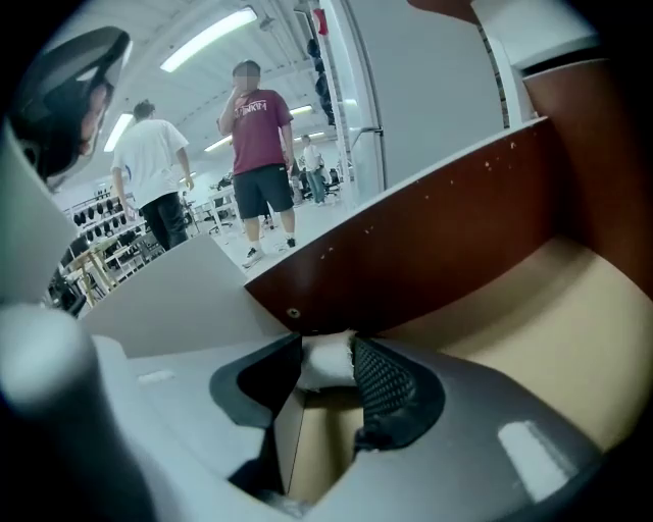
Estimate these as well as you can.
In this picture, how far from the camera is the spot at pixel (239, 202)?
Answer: 110.5 centimeters
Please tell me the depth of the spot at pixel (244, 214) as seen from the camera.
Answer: 114.6 centimeters
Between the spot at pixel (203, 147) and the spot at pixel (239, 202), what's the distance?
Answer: 503.8 centimeters
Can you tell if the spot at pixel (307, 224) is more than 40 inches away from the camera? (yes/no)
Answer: yes
